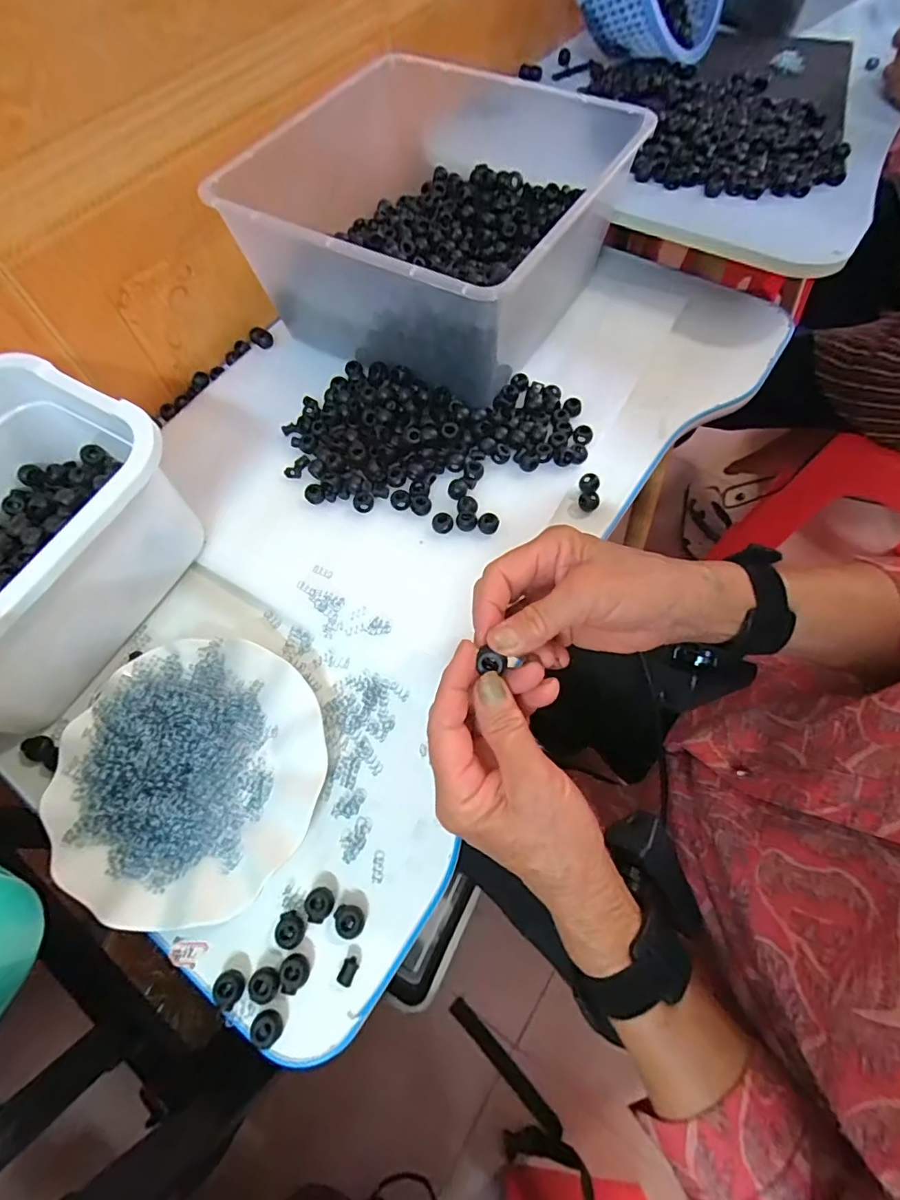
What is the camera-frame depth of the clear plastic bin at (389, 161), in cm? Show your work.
Edges: (210, 175), (570, 305)
Actual size across the view ≈ 38.3 cm
Apparent size = √((570 - 210)² + (305 - 175)²) = 383 px
Focal length ≈ 520 px
Depth = focal length × actual size / apparent size = 520 × 38.3 / 383 = 52.0 cm
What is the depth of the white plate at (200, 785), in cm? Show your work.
Edges: (180, 639), (179, 931)
Actual size across the view ≈ 19.8 cm
Apparent size = √((180 - 179)² + (931 - 639)²) = 292 px
Depth = focal length × actual size / apparent size = 520 × 19.8 / 292 = 35.3 cm
